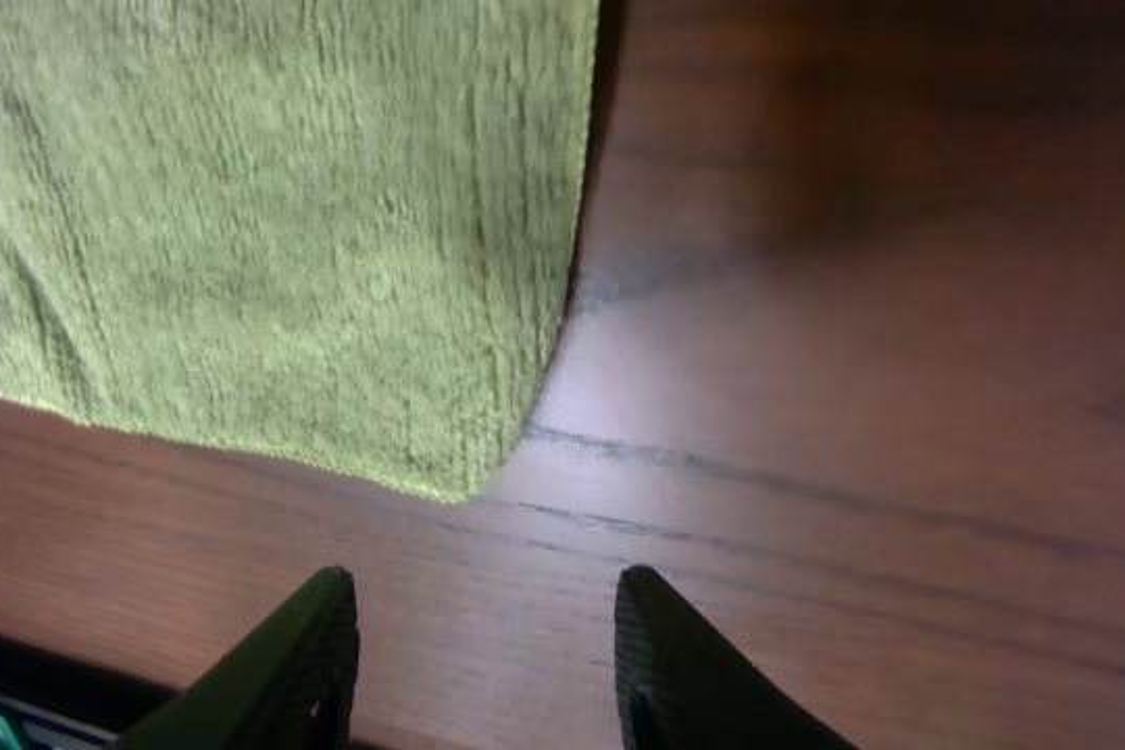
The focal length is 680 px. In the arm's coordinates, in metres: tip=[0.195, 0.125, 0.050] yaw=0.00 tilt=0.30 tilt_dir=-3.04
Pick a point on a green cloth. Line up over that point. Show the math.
Green cloth: pixel (196, 211)
Going straight down, the gripper lands at: (565, 405)
Gap right in the picture: about -0.091 m
Gap up in the picture: about 0.037 m
Picture right, in the arm's axes = (cos(yaw), sin(yaw)) = (cos(0.00), sin(0.00)) = (1.000, 0.000)
Picture up, in the arm's axes = (-sin(yaw), cos(yaw)) = (0.000, 1.000)
Move = gap right * picture right + gap up * picture up = -0.091 * (1.000, 0.000) + 0.037 * (0.000, 1.000) = (-0.091, 0.037) m
New position = tip + move = (0.195, 0.125) + (-0.091, 0.037) = (0.104, 0.162) m
Distance to move = sqrt((-0.091)^2 + 0.037^2) = 0.098 m
Lined up already (within 0.02 m)? 0.098 >= 0.02, so no
